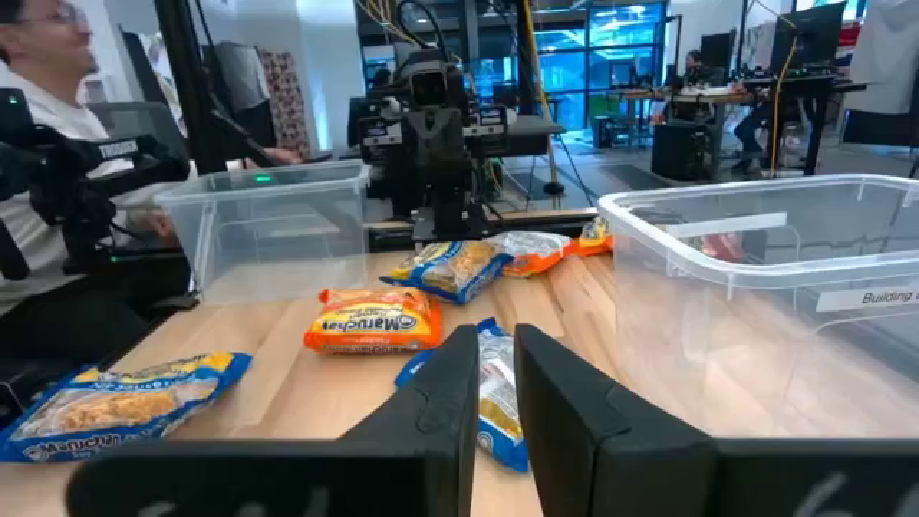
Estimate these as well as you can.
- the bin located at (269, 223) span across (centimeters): 20.7
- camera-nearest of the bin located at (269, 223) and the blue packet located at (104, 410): blue packet
